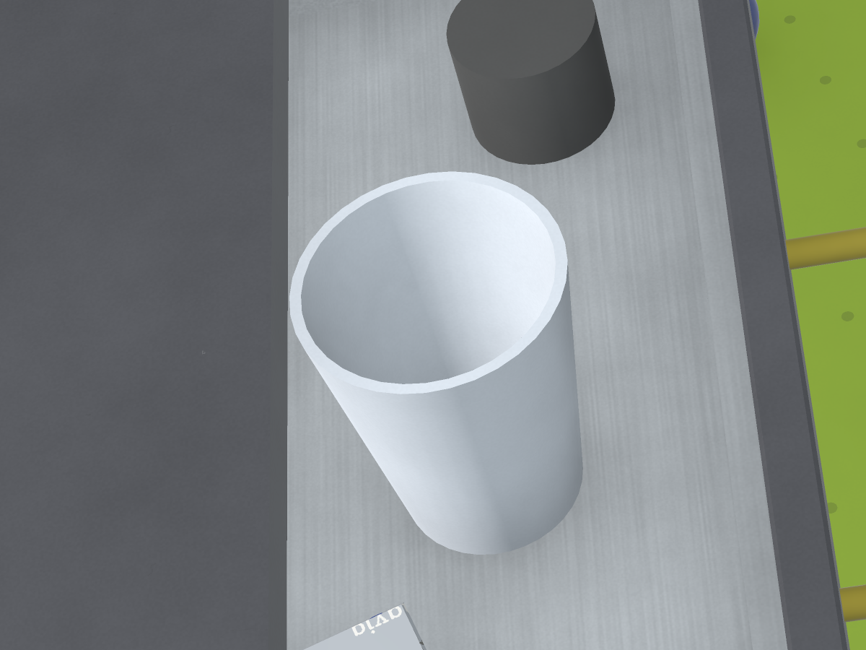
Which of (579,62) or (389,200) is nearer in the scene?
(389,200)

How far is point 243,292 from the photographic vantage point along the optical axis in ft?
1.97

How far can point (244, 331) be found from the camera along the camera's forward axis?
0.59 metres

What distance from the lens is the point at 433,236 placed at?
683mm

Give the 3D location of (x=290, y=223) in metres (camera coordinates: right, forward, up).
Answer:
(-0.043, 0.791, 0.031)

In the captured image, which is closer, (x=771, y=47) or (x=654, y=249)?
(x=654, y=249)

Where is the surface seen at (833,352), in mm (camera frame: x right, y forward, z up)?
(139, 909, -9)

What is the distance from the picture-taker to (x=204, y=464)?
57.3 centimetres

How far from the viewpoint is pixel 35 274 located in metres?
0.62

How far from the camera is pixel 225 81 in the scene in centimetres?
64.6

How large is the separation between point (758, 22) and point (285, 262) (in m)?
0.41

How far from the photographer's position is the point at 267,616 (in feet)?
1.79

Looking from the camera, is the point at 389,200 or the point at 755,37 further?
the point at 755,37

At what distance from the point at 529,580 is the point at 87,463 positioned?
15.7cm

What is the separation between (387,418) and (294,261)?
0.484ft

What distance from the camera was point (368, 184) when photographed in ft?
2.61
